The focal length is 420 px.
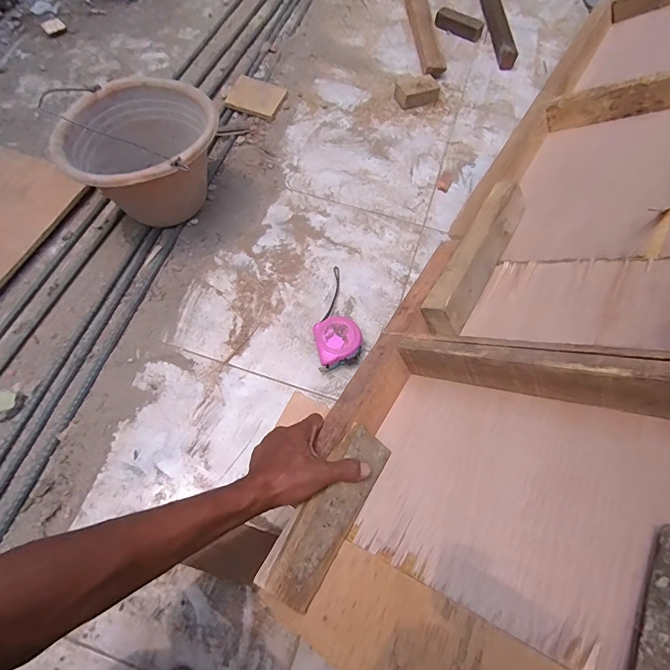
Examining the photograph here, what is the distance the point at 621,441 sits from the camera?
38.7 cm

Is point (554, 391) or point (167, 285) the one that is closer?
point (554, 391)

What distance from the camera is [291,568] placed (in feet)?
1.301

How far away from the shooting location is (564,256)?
60.2 centimetres

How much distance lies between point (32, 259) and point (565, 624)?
0.934m

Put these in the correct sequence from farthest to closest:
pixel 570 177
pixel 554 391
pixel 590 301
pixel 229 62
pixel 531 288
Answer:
pixel 229 62 → pixel 570 177 → pixel 531 288 → pixel 590 301 → pixel 554 391

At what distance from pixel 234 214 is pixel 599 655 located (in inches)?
32.01

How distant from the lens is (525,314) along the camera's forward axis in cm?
54.9

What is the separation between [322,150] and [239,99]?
250 millimetres

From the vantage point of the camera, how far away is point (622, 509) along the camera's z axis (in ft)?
1.139

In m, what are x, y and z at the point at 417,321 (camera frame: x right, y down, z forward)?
(0.111, -0.019, 0.566)

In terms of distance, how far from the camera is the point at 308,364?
0.702 metres

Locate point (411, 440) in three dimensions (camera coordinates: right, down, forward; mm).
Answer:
(89, 123, 487)

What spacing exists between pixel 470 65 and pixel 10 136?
3.698ft

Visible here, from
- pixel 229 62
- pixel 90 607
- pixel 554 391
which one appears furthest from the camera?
pixel 229 62

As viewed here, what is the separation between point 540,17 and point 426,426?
1.363 m

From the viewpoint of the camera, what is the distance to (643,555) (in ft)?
1.038

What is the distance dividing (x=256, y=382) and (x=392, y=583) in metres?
0.377

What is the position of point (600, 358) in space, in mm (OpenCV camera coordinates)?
(247, 22, 391)

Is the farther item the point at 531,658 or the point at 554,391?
the point at 554,391

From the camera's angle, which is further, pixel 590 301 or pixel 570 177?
pixel 570 177

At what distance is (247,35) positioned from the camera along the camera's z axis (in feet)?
3.660

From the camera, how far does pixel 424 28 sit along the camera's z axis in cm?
111.0
